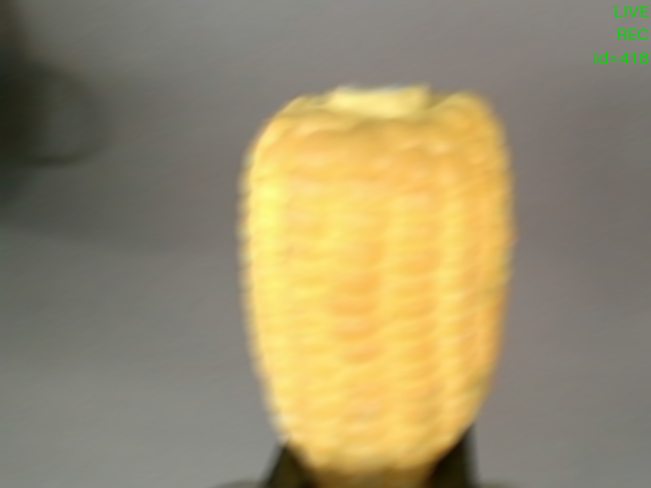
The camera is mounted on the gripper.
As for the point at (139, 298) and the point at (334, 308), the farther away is the point at (139, 298).
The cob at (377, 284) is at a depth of 11.5 centimetres.
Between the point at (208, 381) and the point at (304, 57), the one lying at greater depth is the point at (208, 381).
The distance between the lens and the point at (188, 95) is 52.1 centimetres.
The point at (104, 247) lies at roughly 58.4 centimetres from the camera.
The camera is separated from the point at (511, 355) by 54.4 centimetres.
